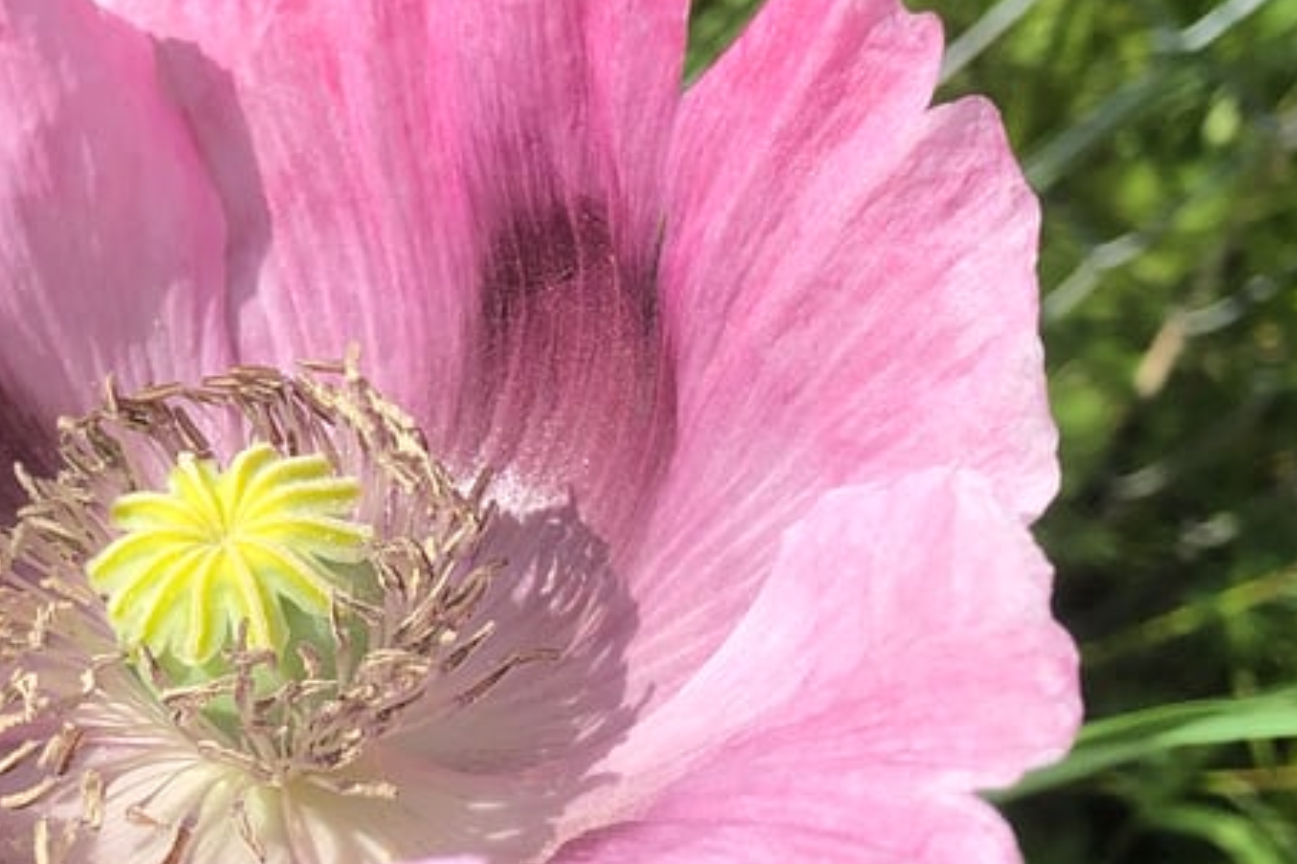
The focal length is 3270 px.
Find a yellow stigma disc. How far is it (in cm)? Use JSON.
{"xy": [228, 552], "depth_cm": 18.5}
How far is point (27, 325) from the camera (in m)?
0.20
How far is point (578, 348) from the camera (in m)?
0.20
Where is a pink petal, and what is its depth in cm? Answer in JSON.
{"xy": [443, 96], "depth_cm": 18.6}
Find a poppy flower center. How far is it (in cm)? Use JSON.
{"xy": [230, 635], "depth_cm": 19.1}
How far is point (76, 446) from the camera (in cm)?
19.7
